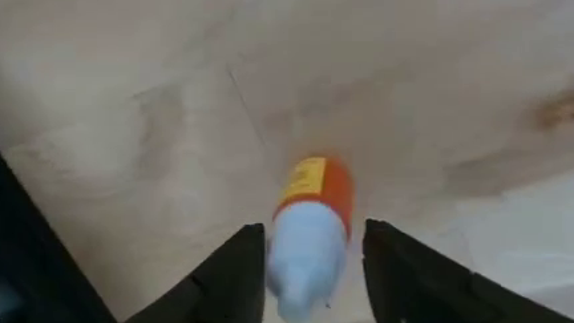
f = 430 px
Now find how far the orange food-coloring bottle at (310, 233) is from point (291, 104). About 1.4 inches
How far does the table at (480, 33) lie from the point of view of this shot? About 4.0 inches
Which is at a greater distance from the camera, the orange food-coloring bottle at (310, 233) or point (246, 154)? Point (246, 154)
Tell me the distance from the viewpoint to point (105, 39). About 4.4 inches
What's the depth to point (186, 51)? About 4.3 inches
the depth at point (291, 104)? About 4.5 inches
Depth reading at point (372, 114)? About 4.4 inches
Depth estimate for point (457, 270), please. About 3.0 inches
